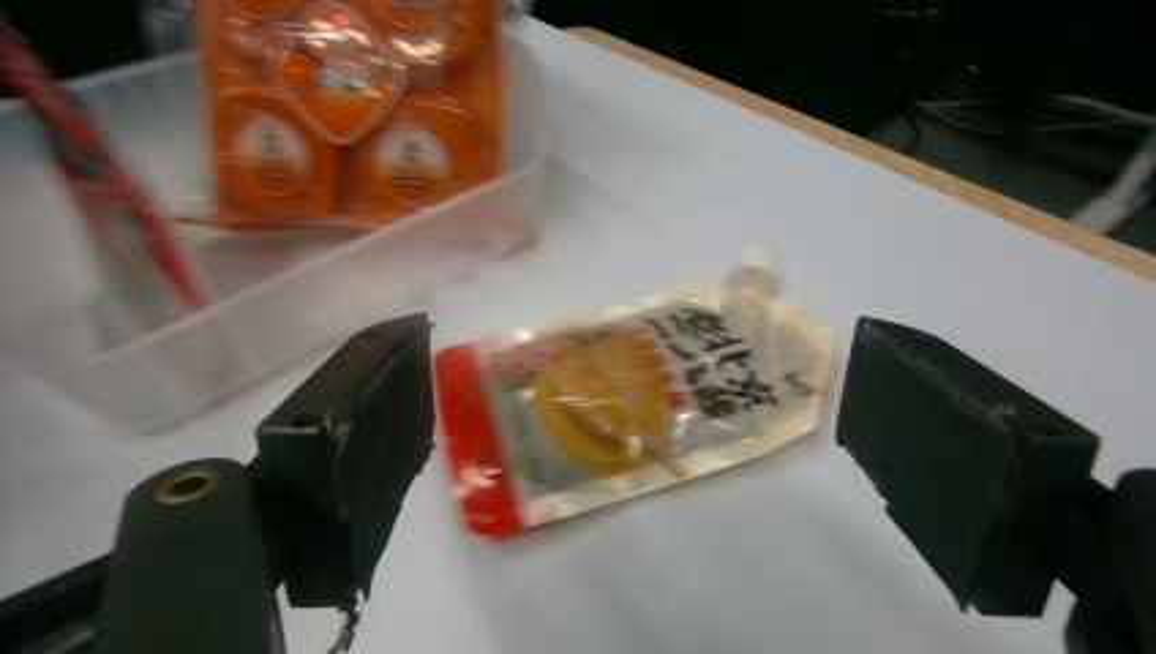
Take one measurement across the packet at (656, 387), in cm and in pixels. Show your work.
Real span ≈ 15.8 cm
Endpoints: (449, 450), (833, 335)
Span in pixels = √((833 − 449)² + (450 − 335)²) = 401 px
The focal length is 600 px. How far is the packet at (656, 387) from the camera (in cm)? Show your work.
Depth = focal length × real span ÷ span in pixels = 600 × 15.8 ÷ 401 = 23.6 cm
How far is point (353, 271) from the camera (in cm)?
24.9
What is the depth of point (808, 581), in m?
0.19
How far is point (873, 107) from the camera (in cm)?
156.2
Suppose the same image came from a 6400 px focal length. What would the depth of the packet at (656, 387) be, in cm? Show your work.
Depth = focal length × real span ÷ span in pixels = 6400 × 15.8 ÷ 401 = 252.2 cm
